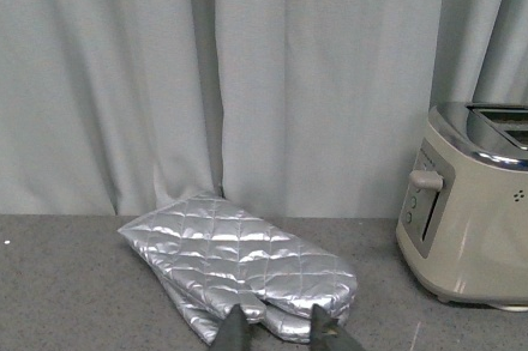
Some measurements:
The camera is 14.0in above the table.
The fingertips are 11.3in off the table.
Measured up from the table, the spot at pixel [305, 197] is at 1.2in.
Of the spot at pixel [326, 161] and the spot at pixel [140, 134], the spot at pixel [326, 161] is lower.
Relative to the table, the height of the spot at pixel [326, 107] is 6.4in.
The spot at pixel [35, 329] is 0.0in above the table.
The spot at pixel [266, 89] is 7.5in above the table.
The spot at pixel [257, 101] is 7.0in above the table.
